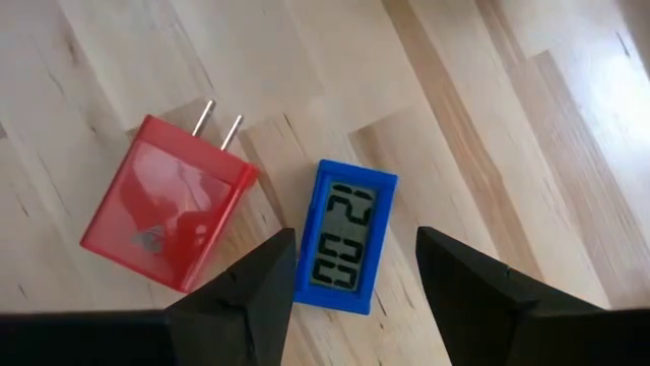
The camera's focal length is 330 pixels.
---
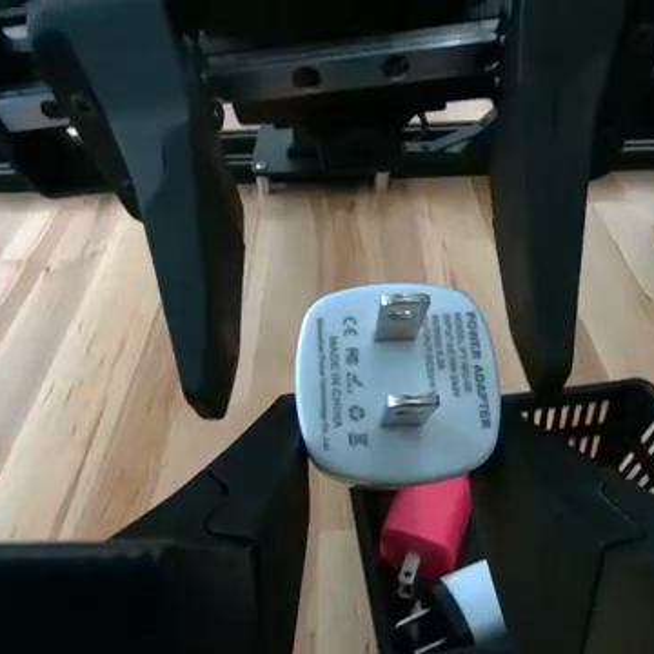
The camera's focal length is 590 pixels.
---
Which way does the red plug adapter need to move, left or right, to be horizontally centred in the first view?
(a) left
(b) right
(b)
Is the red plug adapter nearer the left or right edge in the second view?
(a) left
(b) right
(b)
